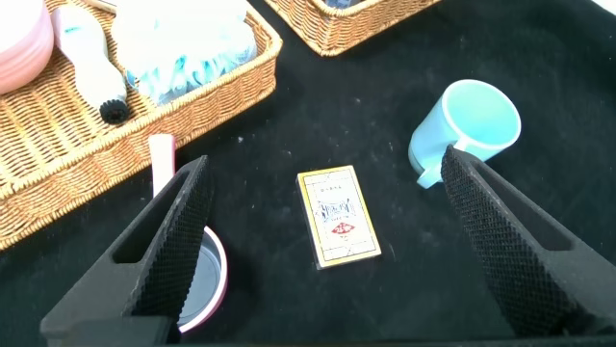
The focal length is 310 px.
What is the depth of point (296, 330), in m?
0.271
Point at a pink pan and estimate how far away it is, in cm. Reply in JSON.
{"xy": [204, 289], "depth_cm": 27.9}
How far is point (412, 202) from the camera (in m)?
0.345
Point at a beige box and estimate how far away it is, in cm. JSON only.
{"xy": [337, 215], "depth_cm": 30.9}
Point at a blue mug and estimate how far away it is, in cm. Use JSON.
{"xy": [472, 120], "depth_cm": 33.4}
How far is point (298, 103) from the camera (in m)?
0.388
